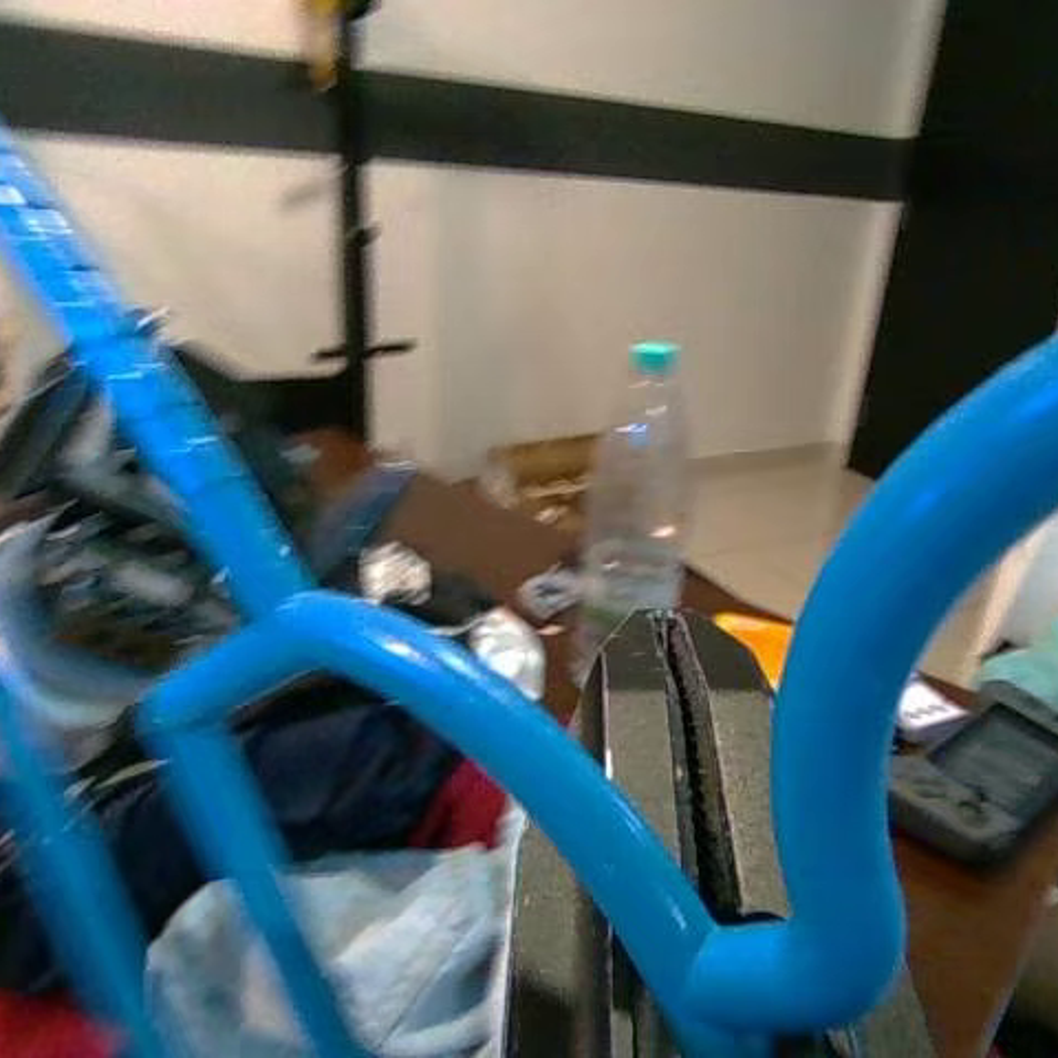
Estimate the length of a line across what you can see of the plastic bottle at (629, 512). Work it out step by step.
Actual size ≈ 7.5 cm
Opposite edges: (586, 509), (687, 518)
Apparent size = √((687 − 586)² + (518 − 509)²) = 101 px
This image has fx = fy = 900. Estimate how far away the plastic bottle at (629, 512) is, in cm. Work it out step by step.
Distance = focal length × actual size ÷ apparent size = 900 × 7.5 ÷ 101 = 66.8 cm
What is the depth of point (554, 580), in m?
0.807
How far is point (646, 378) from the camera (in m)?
0.609
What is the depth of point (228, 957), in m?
0.356
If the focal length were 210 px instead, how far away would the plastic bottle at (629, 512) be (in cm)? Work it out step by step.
Distance = focal length × actual size ÷ apparent size = 210 × 7.5 ÷ 101 = 15.6 cm
